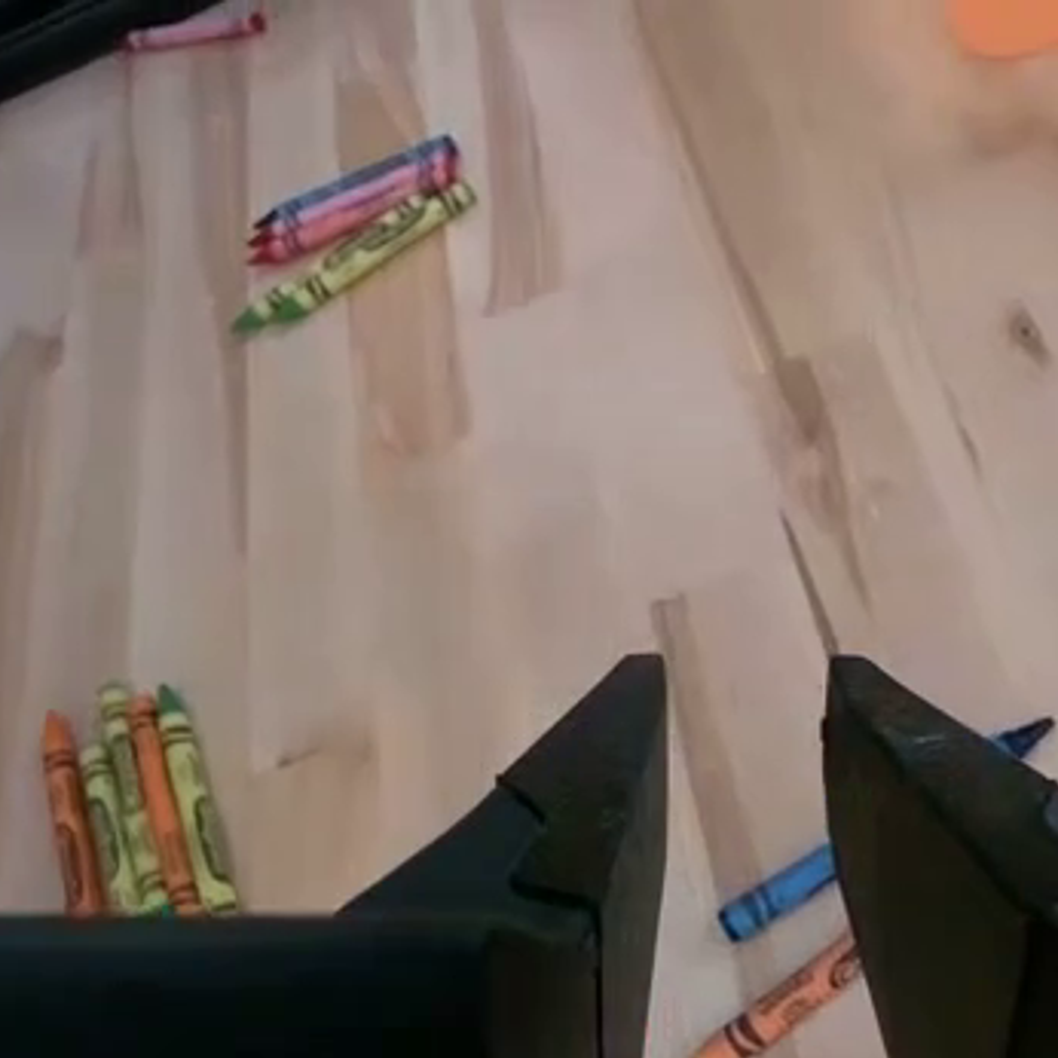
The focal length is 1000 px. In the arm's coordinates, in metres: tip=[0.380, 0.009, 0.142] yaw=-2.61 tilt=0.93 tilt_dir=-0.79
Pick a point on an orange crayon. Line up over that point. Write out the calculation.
Orange crayon: pixel (762, 1028)
Going straight down, the gripper lands at: (917, 927)
Offset right in the image ≈ -0.036 m
Offset up in the image ≈ -0.020 m
Image right, in the arm's axes = (cos(yaw), sin(yaw)) = (cos(-2.61), sin(-2.61)) = (-0.862, -0.507)
Image up, in the arm's axes = (-sin(yaw), cos(yaw)) = (0.507, -0.862)
Move = offset right * image right + offset up * image up = -0.036 * (-0.862, -0.507) + (-0.020) * (0.507, -0.862) = (0.021, 0.035) m
New position = tip + move = (0.380, 0.009) + (0.021, 0.035) = (0.401, 0.044) m
Length of the move = sqrt(0.021^2 + 0.035^2) = 0.041 m
Already lined up (within 0.02 m)? 0.041 >= 0.02, so no
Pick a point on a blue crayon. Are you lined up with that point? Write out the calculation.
Blue crayon: pixel (790, 888)
Going straight down, the gripper lands at: (917, 927)
Offset right in the image ≈ -0.028 m
Offset up in the image ≈ 0.010 m
Image right, in the arm's axes = (cos(yaw), sin(yaw)) = (cos(-2.61), sin(-2.61)) = (-0.862, -0.507)
Image up, in the arm's axes = (-sin(yaw), cos(yaw)) = (0.507, -0.862)
Move = offset right * image right + offset up * image up = -0.028 * (-0.862, -0.507) + 0.010 * (0.507, -0.862) = (0.029, 0.006) m
New position = tip + move = (0.380, 0.009) + (0.029, 0.006) = (0.409, 0.015) m
Length of the move = sqrt(0.029^2 + 0.006^2) = 0.030 m
Lined up (within 0.02 m)? 0.030 >= 0.02, so no
